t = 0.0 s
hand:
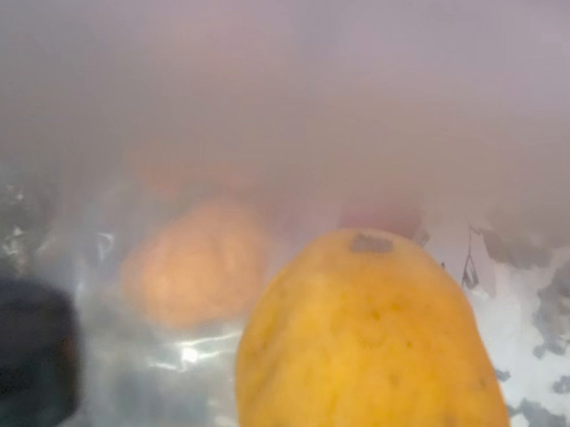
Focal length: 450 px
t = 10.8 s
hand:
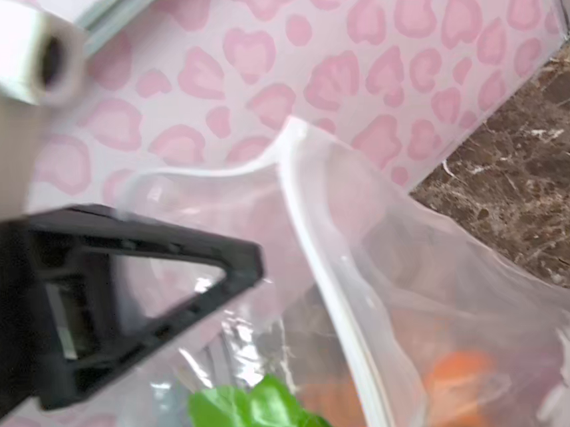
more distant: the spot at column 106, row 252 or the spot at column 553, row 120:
spot at column 553, row 120
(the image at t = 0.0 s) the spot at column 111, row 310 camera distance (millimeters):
305
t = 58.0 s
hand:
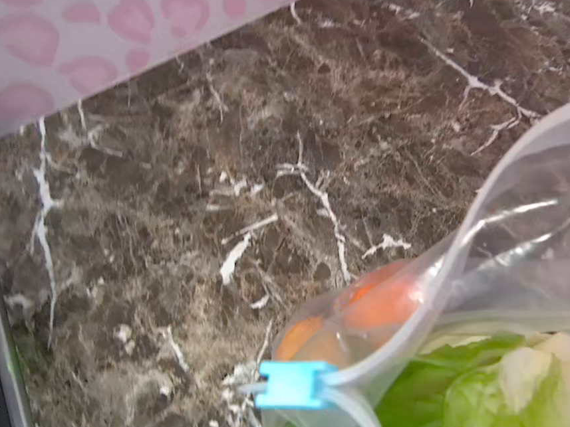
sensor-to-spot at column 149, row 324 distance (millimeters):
417
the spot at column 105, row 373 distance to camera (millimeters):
404
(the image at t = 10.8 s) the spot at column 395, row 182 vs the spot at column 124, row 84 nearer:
spot at column 124, row 84
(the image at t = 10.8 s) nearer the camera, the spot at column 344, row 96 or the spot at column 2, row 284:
spot at column 2, row 284
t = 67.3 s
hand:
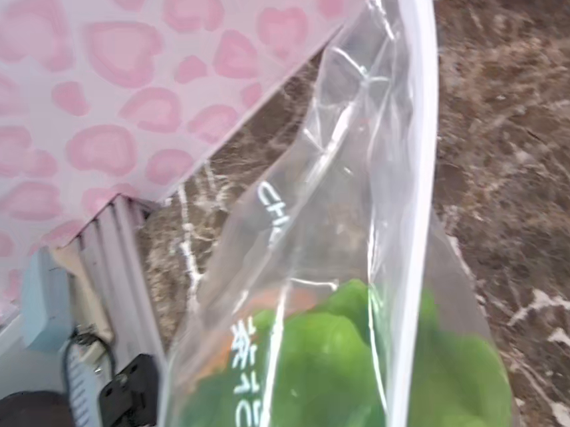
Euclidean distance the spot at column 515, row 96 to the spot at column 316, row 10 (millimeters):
297
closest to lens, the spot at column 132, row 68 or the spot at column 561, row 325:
spot at column 561, row 325
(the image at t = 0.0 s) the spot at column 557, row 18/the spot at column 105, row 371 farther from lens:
spot at column 105, row 371
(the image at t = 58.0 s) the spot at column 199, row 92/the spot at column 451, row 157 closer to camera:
spot at column 451, row 157
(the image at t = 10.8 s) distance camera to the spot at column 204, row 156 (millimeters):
628
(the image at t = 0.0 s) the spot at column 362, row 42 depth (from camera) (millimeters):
264
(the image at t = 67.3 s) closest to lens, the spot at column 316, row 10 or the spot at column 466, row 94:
spot at column 466, row 94
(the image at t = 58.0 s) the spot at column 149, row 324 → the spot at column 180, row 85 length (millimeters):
277
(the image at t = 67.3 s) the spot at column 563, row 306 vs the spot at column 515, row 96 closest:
spot at column 563, row 306
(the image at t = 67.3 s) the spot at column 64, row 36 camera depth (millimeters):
501
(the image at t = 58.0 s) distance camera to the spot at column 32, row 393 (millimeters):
411
